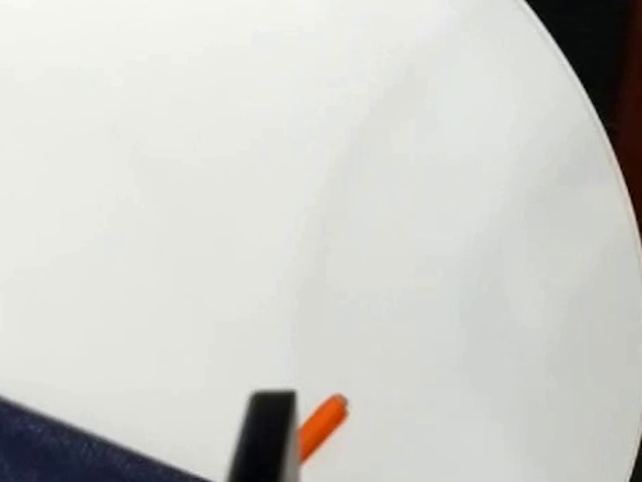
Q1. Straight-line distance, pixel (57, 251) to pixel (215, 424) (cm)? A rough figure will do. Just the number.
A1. 13

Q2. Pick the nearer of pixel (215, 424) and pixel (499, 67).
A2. pixel (499, 67)

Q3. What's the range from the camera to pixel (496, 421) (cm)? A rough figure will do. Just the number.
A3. 55

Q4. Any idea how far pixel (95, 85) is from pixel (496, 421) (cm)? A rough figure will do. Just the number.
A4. 27

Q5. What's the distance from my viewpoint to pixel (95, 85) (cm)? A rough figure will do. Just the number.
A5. 51

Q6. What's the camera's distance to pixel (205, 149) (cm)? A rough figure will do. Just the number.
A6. 51

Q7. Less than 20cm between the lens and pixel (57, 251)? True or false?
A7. False

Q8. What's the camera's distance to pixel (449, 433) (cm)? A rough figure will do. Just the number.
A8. 55

